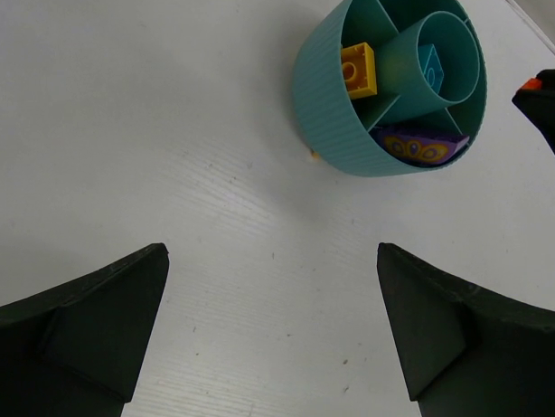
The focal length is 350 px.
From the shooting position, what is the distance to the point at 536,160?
1.572ft

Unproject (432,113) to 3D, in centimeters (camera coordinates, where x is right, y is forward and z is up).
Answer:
(12.2, 27.6, 7.5)

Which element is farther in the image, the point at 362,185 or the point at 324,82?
the point at 362,185

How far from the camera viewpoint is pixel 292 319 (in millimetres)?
316

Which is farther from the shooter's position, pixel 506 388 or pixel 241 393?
pixel 241 393

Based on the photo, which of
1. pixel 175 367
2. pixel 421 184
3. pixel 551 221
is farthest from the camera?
pixel 551 221

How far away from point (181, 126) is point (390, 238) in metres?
0.232

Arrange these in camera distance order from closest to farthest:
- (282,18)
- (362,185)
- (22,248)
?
(22,248) → (282,18) → (362,185)

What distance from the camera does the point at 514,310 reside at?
0.074 meters

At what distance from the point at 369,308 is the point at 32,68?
0.341 metres

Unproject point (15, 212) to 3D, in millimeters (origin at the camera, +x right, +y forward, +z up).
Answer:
(-171, 232, -2)

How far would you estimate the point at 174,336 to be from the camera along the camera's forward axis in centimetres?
27.3

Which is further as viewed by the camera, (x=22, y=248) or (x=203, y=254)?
(x=203, y=254)

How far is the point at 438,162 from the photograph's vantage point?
0.866ft

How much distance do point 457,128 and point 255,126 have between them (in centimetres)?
16.3

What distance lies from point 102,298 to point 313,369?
26.9 centimetres

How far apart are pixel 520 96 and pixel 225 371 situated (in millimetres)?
299

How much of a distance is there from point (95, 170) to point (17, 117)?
0.056m

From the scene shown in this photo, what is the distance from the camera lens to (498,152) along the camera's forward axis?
1.459 ft

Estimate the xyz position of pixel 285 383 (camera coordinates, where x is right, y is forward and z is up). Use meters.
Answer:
(0.007, 0.311, -0.155)

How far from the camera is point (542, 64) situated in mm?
490

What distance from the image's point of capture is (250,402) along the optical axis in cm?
29.7

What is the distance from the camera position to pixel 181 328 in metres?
0.275
